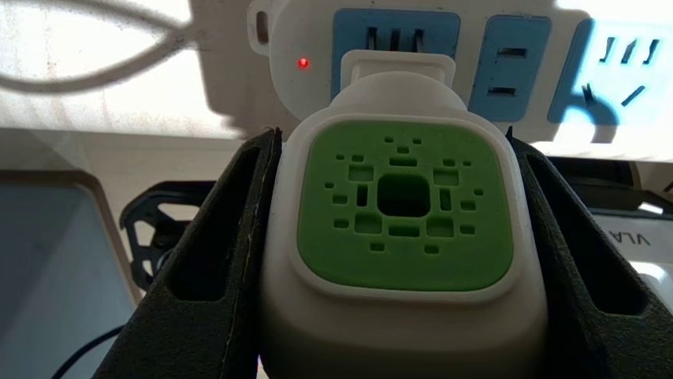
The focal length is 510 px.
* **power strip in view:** YES.
